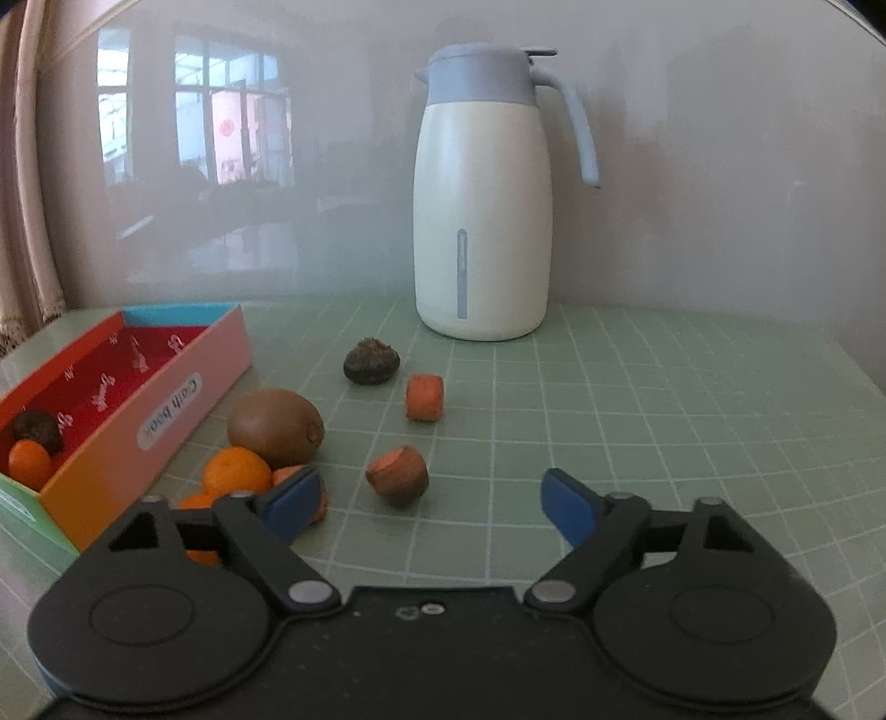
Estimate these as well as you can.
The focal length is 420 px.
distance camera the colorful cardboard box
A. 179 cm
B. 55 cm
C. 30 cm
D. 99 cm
C
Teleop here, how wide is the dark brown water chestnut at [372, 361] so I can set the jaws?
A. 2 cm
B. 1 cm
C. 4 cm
C
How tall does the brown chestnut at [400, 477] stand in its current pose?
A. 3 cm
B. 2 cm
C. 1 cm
A
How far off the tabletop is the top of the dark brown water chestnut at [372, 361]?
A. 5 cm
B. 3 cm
B
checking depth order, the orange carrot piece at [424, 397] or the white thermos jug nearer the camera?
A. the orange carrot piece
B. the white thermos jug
A
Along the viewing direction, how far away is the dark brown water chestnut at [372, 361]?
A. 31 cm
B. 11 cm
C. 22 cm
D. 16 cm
A
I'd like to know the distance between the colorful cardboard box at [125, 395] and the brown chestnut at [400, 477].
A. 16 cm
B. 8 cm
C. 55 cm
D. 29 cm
D
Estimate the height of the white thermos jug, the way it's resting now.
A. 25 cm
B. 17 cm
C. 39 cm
A
